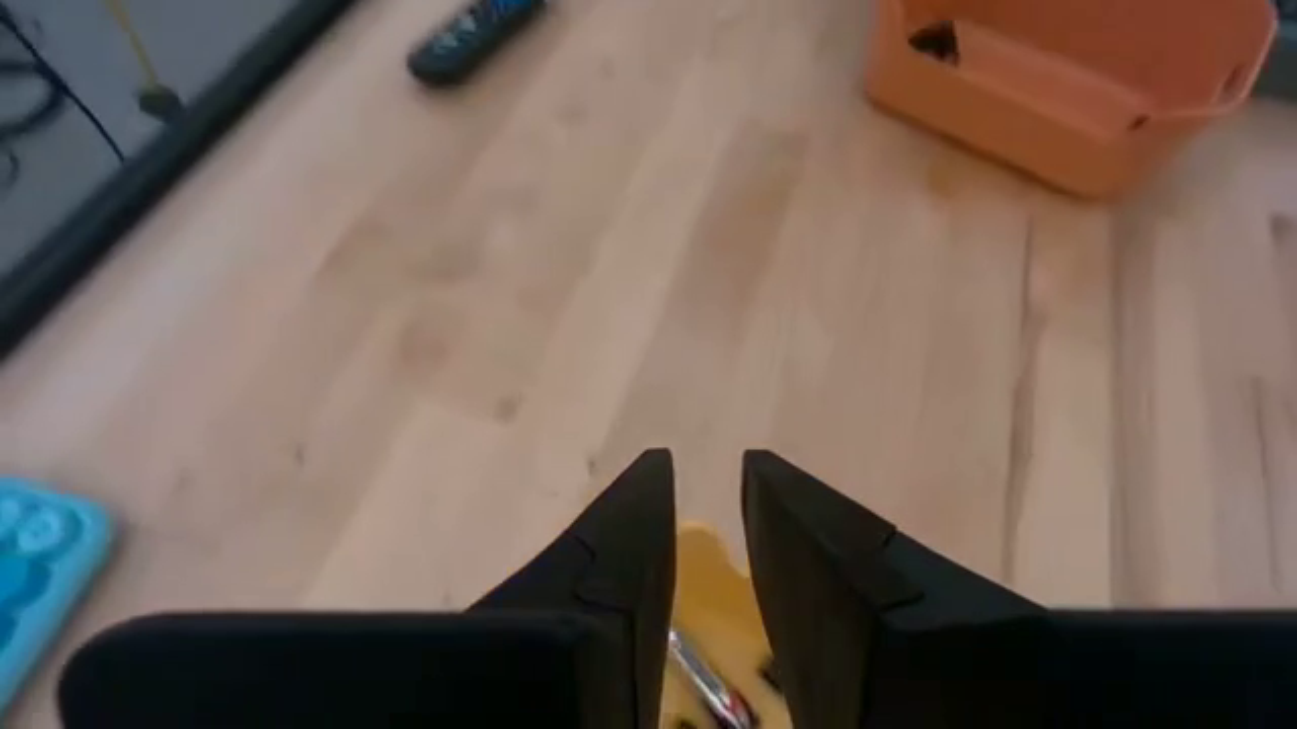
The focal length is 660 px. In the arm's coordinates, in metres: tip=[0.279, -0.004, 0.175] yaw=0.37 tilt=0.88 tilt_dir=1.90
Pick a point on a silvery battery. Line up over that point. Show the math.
Silvery battery: at (692, 675)
Going straight down, the gripper lands at: (657, 646)
Gap right in the picture ~ 0.013 m
Gap up in the picture ~ -0.010 m
Picture right, in the arm's axes = (cos(yaw), sin(yaw)) = (cos(0.37), sin(0.37)) = (0.932, 0.362)
Picture up, in the arm's axes = (-sin(yaw), cos(yaw)) = (-0.362, 0.932)
Move = gap right * picture right + gap up * picture up = 0.013 * (0.932, 0.362) + (-0.010) * (-0.362, 0.932) = (0.016, -0.005) m
Target = tip + move = (0.279, -0.004) + (0.016, -0.005) = (0.295, -0.009) m
Distance to move = sqrt(0.016**2 + (-0.005)**2) = 0.017 m
Already lined up (within 0.02 m)? 0.017 < 0.02, so yes
